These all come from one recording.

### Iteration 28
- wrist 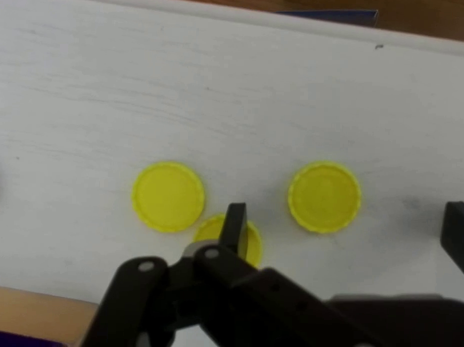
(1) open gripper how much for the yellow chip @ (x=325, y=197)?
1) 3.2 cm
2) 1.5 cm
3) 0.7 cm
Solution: 1

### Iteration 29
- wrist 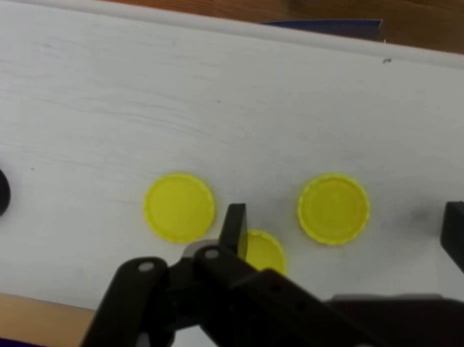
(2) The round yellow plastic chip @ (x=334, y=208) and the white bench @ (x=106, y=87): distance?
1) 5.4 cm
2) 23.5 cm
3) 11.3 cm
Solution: 3
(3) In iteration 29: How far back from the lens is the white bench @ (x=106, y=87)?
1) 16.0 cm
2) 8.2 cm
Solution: 1
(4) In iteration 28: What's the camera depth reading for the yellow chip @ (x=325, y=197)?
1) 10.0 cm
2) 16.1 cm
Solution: 2
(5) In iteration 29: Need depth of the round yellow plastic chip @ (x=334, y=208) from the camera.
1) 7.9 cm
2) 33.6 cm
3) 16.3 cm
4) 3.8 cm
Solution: 3
